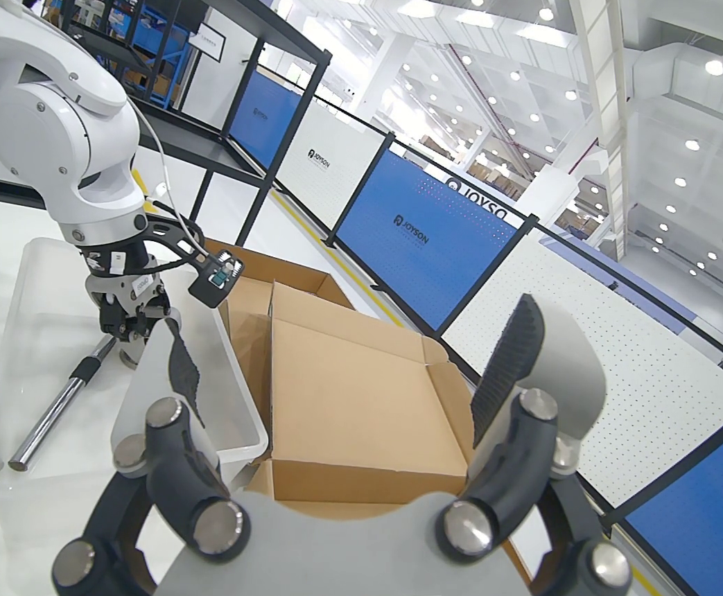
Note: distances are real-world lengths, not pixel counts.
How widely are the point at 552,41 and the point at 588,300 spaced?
3253 millimetres

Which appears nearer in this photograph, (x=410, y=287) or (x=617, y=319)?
(x=617, y=319)

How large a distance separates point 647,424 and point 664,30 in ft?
12.307

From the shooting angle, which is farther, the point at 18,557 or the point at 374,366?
the point at 374,366

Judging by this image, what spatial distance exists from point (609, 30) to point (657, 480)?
3624mm

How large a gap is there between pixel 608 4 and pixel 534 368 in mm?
4036

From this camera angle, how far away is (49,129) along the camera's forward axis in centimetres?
22.5

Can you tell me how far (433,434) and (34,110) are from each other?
0.516m

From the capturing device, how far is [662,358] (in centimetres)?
161.5

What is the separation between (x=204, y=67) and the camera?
3.590 m

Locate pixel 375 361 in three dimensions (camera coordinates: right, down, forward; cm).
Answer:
(1.6, 9.6, 49.6)

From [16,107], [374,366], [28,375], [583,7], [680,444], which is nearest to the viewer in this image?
[16,107]

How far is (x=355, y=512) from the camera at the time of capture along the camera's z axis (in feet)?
1.270

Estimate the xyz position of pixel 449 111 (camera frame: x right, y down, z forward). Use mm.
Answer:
(1539, -3281, 5738)

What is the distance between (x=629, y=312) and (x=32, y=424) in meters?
2.254

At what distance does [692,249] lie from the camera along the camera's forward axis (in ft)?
17.020

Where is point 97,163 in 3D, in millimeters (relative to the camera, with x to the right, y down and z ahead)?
(-225, -112, 267)

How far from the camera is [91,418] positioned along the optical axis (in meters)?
0.319

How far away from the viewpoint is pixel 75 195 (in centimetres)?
26.6

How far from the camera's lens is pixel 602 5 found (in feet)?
8.219

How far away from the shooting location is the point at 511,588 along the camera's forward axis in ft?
0.170

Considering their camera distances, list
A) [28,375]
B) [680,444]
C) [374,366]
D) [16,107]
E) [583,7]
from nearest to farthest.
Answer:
[16,107] → [28,375] → [374,366] → [680,444] → [583,7]
